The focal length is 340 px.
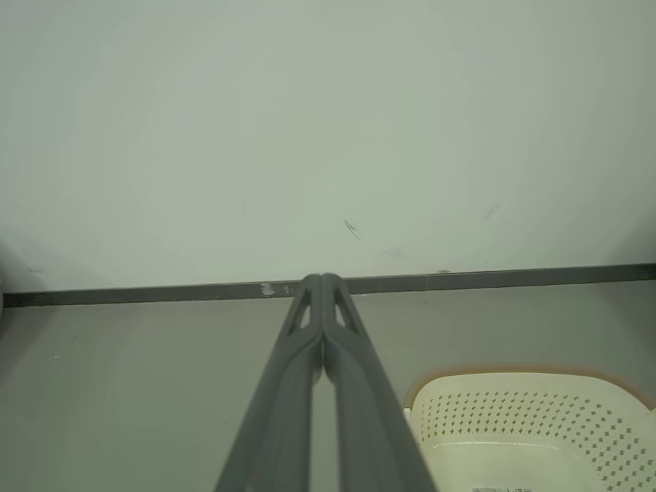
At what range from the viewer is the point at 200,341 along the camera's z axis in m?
0.627

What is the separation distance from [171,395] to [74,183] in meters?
0.429

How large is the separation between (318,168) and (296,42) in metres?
0.195

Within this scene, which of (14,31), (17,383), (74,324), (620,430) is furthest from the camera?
(74,324)

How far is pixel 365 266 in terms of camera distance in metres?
0.702

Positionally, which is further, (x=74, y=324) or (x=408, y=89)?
(x=74, y=324)

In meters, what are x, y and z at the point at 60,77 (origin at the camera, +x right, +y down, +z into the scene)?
(-0.419, -0.264, 0.487)

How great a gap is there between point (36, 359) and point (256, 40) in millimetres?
693

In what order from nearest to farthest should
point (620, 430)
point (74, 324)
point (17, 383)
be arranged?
point (620, 430)
point (17, 383)
point (74, 324)

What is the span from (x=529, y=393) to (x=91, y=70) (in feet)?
2.530

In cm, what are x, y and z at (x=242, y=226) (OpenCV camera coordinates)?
(-16.9, -3.9, 65.2)

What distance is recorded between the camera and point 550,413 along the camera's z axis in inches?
16.86

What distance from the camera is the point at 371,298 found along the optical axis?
2.274 feet

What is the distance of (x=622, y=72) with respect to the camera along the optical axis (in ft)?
1.463

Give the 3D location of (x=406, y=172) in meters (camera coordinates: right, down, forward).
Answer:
(0.133, -0.127, 0.565)

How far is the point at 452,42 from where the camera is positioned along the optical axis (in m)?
0.441

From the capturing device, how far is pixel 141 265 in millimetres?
729

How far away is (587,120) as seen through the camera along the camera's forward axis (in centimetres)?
49.2

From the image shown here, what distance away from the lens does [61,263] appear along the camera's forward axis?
0.732m

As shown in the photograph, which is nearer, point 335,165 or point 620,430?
point 620,430

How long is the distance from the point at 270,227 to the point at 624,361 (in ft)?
2.197

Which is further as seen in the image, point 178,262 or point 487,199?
point 178,262

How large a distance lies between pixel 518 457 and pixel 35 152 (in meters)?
0.916
